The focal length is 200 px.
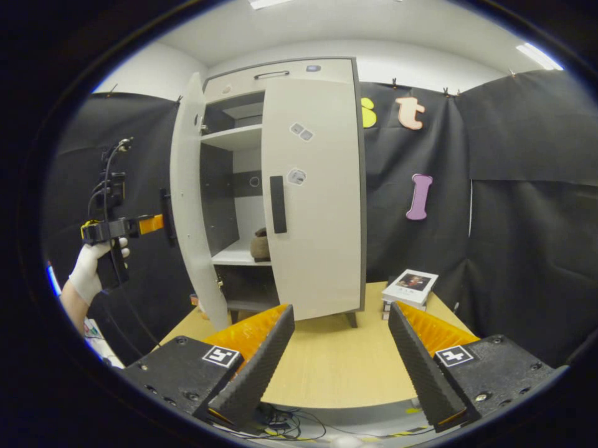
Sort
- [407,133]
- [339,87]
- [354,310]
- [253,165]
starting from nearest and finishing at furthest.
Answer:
[339,87], [354,310], [253,165], [407,133]

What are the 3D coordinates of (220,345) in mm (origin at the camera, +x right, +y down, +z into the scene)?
(-48, 73, 84)

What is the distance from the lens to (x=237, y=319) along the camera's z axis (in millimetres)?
679

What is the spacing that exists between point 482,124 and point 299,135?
1123 millimetres

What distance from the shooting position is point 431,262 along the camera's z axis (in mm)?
1000

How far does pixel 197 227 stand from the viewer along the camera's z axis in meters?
0.530

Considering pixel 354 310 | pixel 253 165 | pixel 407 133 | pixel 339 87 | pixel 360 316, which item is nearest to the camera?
pixel 339 87

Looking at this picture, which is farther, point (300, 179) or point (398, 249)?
point (398, 249)

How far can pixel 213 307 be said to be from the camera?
0.529 meters

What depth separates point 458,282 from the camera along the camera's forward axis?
971 millimetres

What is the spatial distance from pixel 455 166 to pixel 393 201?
492 millimetres

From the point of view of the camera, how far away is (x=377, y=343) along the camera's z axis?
51.1 centimetres

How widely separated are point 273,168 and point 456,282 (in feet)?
4.474

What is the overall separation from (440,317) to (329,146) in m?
0.785

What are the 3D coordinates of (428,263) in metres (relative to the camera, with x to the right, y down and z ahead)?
(0.782, 0.278, 1.005)

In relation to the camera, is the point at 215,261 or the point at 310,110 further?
the point at 215,261

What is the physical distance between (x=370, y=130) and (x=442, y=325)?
3.813 ft

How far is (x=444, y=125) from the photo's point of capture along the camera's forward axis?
852 millimetres

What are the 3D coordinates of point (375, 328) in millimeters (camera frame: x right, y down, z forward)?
(261, 437, 590)

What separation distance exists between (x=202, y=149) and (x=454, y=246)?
1.402 metres

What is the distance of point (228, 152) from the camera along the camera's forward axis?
0.765 metres

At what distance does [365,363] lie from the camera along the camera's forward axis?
1.404 feet
